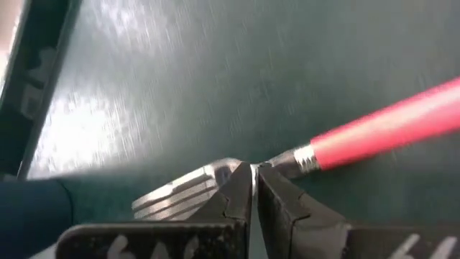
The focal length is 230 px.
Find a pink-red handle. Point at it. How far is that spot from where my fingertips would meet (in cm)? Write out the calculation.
Where the fingertips would meet: pixel (253, 172), depth: about 11.0 cm
Pink-red handle: pixel (422, 117), depth: about 9.4 cm
Forward = object depth - fingertip depth = 9.4 - 11.0 = -1.6 cm
Right of the fingertips: about 6.7 cm
Down from the fingertips: about -2.5 cm
Straight-line distance = sqrt(forward^2 + right^2 + down^2) = sqrt((-1.6)^2 + 6.7^2 + (-2.5)^2) = 7.3 cm
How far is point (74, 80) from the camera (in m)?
0.18
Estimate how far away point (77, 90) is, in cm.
18.3
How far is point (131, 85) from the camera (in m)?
0.17
